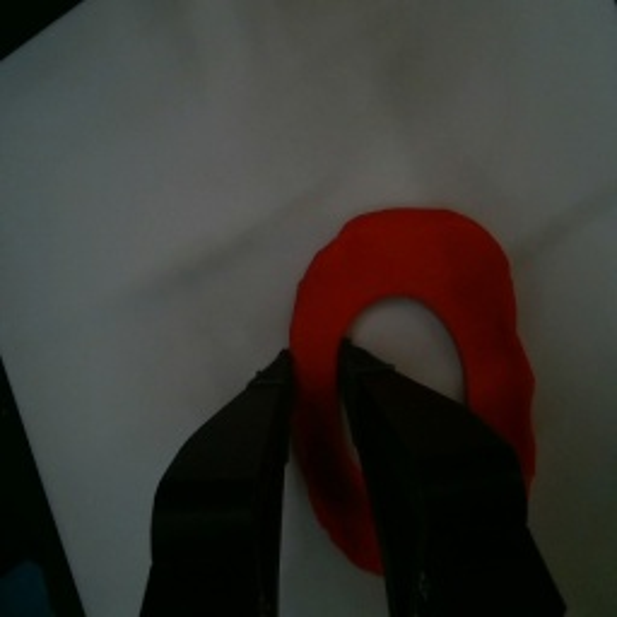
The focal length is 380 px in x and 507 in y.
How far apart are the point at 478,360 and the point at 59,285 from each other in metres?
0.169

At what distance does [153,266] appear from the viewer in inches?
6.07

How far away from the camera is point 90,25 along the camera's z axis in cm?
15.1

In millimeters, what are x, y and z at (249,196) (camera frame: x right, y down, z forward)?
(-24, -34, 151)

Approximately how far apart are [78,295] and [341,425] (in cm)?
11.6

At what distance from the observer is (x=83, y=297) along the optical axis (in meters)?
0.157

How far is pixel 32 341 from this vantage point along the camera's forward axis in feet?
0.519

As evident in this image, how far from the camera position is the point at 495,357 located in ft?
0.443

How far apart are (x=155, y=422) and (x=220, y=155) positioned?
0.286 feet

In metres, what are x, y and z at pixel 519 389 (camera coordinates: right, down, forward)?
(0.076, 0.021, 0.135)

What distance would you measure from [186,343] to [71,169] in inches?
2.83

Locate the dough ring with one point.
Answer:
[415, 362]

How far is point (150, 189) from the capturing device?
0.502 ft

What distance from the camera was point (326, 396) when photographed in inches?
5.48

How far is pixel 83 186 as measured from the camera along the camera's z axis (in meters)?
0.154
